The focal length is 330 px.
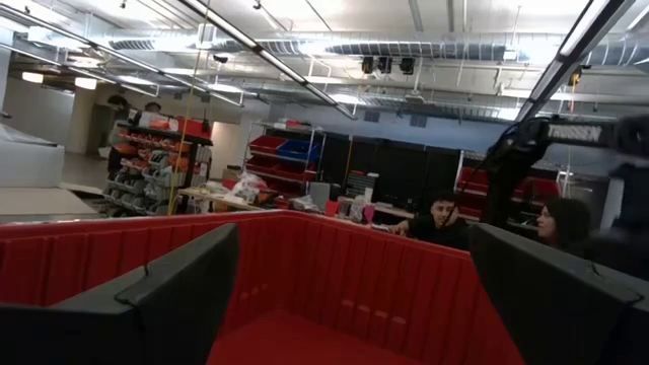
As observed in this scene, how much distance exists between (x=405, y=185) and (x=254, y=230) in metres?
4.481

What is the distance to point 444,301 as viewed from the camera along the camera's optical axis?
541 mm

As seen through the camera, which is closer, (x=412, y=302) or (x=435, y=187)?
(x=412, y=302)

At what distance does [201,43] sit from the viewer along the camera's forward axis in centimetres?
455.7

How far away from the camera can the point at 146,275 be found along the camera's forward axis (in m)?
0.070

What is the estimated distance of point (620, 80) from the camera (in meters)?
3.980

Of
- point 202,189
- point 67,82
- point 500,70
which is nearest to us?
point 202,189

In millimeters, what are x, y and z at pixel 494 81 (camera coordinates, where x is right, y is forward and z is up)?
(2411, 4690, 1494)

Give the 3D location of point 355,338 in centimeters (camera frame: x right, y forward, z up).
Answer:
(5.3, 59.9, -27.9)

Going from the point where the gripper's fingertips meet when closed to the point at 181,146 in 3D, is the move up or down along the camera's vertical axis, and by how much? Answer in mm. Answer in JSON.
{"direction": "up", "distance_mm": 364}

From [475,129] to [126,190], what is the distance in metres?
4.951

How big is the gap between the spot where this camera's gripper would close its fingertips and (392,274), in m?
0.500

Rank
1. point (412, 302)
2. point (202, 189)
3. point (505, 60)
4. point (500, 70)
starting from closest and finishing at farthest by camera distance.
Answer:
point (412, 302) < point (202, 189) < point (505, 60) < point (500, 70)

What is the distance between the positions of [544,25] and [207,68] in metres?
5.119

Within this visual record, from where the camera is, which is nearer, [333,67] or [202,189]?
[202,189]

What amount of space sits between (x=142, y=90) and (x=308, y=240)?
259.76 inches

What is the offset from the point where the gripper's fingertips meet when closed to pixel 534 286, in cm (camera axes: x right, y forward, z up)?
(4.0, -3.1, -0.5)

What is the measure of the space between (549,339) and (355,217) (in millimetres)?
2885

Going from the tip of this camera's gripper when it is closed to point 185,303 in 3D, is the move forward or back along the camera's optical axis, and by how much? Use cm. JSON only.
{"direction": "back", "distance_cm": 3.6}

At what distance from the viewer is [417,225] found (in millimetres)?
2577

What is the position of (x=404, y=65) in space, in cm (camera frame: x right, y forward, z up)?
(111.6, 471.9, 173.1)

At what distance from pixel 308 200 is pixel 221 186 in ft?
2.610

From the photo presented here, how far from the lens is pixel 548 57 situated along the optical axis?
3.526 metres

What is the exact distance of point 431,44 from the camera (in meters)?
3.794

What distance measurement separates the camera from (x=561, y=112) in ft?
14.490

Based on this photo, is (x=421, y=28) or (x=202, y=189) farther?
(x=421, y=28)

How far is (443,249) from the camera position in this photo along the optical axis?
0.554 metres
